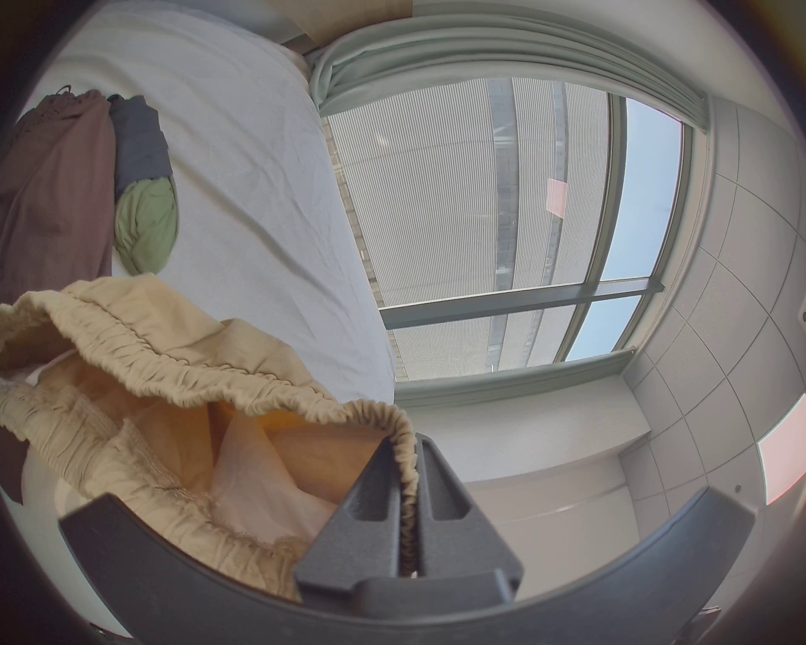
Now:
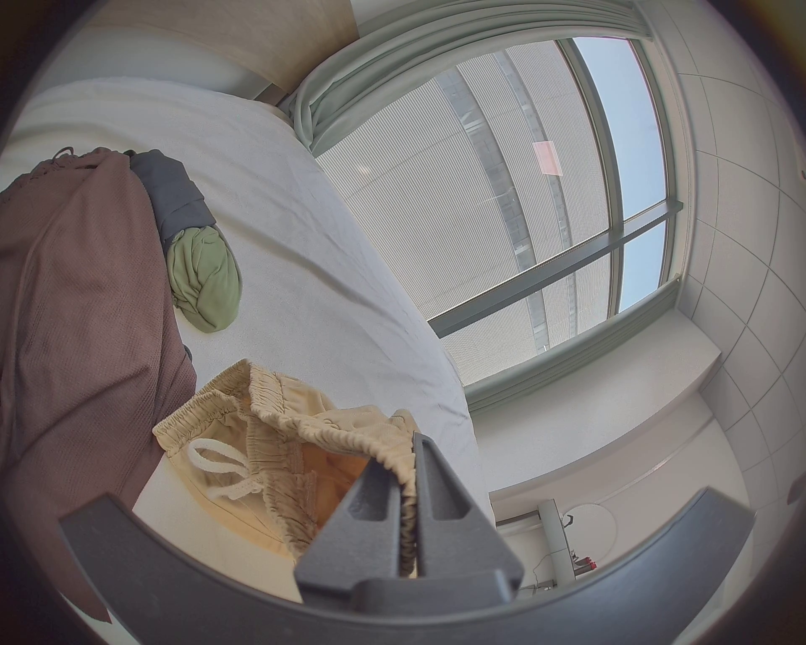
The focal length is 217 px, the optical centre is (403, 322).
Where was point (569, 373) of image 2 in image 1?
[507, 400]
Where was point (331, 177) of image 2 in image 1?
[333, 140]
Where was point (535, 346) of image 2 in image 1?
[485, 363]
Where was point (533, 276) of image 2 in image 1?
[504, 300]
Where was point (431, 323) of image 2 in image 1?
[385, 312]
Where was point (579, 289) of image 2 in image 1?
[542, 326]
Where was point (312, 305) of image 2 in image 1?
[247, 269]
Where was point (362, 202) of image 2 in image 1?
[356, 174]
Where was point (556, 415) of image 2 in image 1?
[482, 435]
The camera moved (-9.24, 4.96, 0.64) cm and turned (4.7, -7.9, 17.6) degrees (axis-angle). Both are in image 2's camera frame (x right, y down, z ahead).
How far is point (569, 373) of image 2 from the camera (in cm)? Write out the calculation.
Match in image 1: (507, 400)
Lens distortion: too large to triangulate
Depth by eye ≈ 176.3 cm
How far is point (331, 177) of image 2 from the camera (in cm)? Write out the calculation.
Match in image 1: (333, 140)
Lens distortion: too large to triangulate
Depth by eye ≈ 97.2 cm
